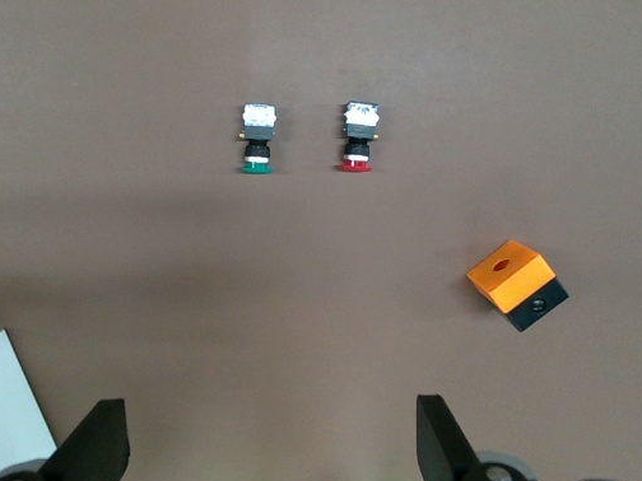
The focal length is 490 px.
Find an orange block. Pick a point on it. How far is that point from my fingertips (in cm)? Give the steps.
Where the fingertips would meet: pixel (272, 405), depth ≈ 16.4 cm
Orange block: pixel (515, 271), depth ≈ 55.2 cm
Ahead = object depth - fingertip depth = 55.2 - 16.4 = 38.8 cm
Right of the fingertips ≈ 24.7 cm
Down from the fingertips ≈ -0.8 cm
Distance = √(ahead² + right² + down²) = √(38.8² + 24.7² + (-0.8)²) = 46.0 cm
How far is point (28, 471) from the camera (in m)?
0.113
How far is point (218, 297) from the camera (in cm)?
62.1
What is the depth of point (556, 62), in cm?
57.2
